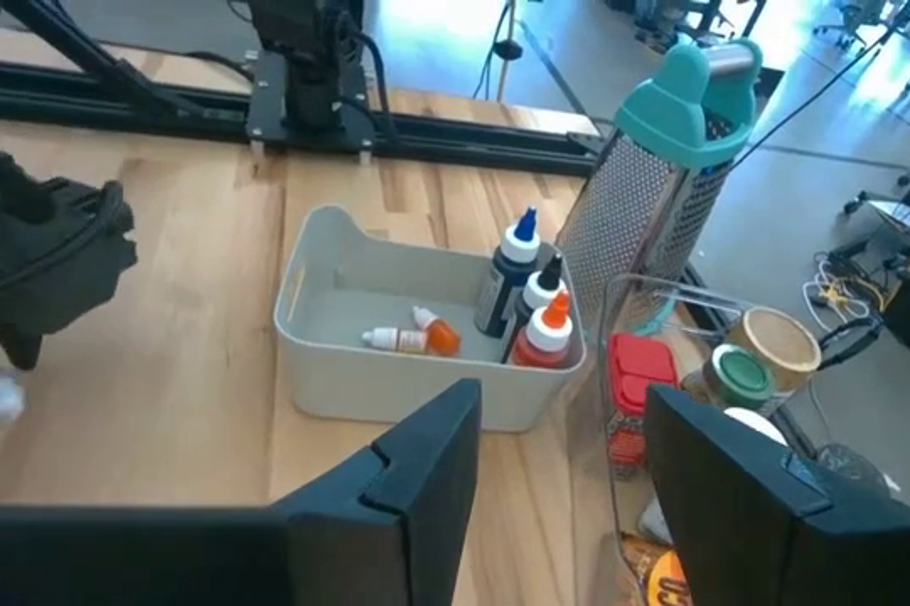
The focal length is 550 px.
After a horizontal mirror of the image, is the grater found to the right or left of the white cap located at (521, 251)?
Left.
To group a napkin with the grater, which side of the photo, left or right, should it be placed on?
Right.
